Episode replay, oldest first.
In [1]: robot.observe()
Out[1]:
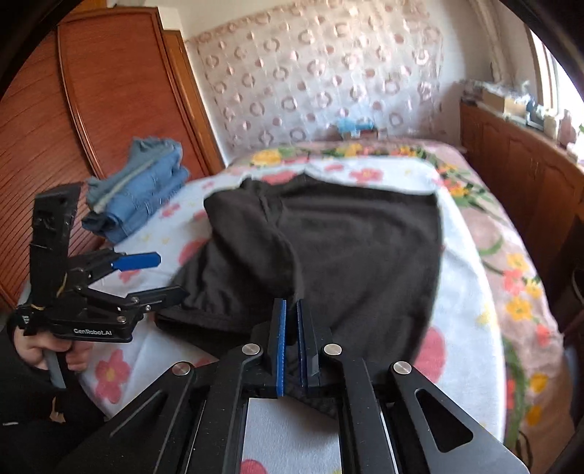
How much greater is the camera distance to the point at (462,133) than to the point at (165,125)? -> 0.43m
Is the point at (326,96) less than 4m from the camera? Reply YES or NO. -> YES
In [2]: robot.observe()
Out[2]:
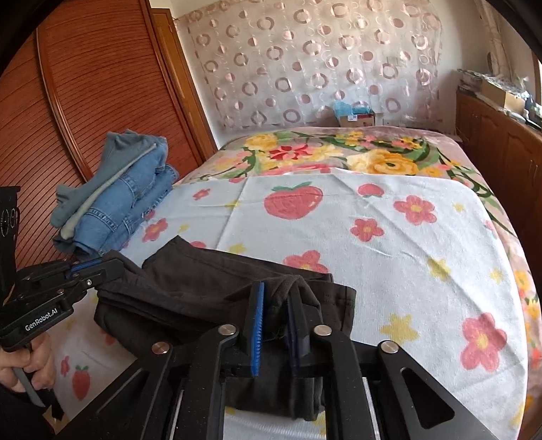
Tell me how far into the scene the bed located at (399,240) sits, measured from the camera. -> 0.21m
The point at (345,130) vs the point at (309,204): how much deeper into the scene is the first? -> 0.92m
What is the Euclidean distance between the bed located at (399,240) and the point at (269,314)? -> 0.18m
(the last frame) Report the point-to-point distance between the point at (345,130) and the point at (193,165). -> 0.97m
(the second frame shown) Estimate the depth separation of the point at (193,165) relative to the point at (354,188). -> 1.02m
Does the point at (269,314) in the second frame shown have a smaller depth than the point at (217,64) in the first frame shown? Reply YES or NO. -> YES
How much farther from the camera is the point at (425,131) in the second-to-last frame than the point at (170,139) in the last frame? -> 0.59m
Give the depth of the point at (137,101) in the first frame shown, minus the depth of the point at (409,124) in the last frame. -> -0.77m
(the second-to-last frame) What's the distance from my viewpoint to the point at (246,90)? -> 1.87m
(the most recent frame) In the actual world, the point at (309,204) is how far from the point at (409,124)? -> 1.96m
